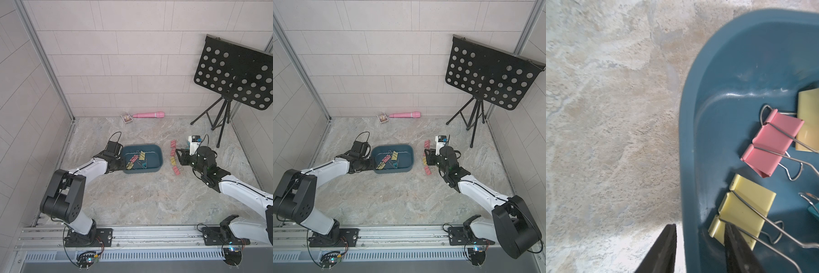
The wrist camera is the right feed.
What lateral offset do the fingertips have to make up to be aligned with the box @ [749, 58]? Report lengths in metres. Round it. 0.03m right.
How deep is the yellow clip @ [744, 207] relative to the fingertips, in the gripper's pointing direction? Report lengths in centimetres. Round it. 2cm.
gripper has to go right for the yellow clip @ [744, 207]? Yes.
